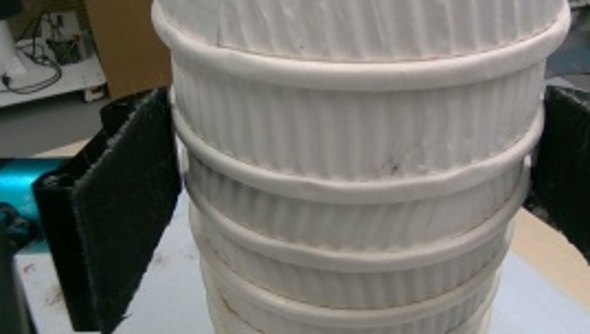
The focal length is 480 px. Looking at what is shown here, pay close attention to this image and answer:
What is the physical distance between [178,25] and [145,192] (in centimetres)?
3.4

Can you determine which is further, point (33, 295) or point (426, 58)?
point (33, 295)

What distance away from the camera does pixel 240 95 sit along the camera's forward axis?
75 mm

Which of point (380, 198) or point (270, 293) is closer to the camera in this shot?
point (380, 198)

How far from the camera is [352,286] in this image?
9.1 centimetres

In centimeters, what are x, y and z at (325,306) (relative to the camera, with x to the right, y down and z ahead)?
(0.6, 2.7, 9.5)

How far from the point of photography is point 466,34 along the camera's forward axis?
67 mm

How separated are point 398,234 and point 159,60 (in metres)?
1.96

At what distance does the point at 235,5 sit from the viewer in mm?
67

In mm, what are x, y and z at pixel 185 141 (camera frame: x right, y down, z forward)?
(-21, -5, 92)

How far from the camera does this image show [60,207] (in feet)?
0.24

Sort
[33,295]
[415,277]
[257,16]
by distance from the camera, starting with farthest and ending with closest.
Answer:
1. [33,295]
2. [415,277]
3. [257,16]

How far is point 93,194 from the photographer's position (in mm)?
77

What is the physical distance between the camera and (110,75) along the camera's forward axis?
1.88m

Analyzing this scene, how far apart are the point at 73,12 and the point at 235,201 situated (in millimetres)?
2525

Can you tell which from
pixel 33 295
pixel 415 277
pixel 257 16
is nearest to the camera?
pixel 257 16

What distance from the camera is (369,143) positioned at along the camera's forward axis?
0.240 feet

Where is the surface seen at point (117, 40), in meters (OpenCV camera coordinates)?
(-0.671, -0.479, 1.812)

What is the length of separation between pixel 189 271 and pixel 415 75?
0.37m

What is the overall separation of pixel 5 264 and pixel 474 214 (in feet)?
0.24

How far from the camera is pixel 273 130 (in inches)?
2.97

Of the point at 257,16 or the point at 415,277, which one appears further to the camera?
the point at 415,277
